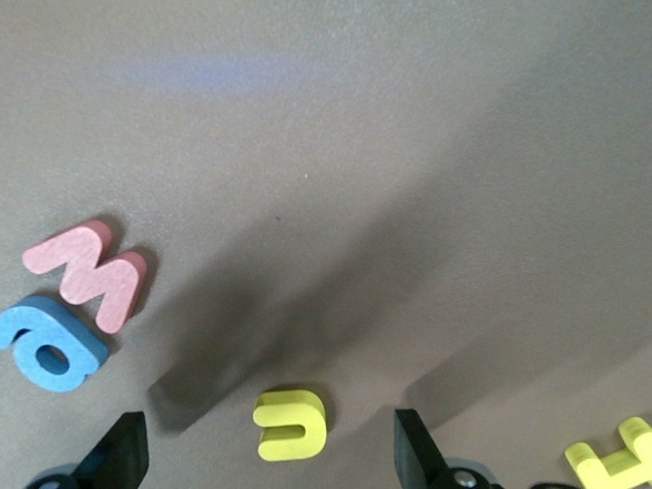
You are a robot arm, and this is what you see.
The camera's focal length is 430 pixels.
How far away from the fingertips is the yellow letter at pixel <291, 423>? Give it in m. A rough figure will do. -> 0.02
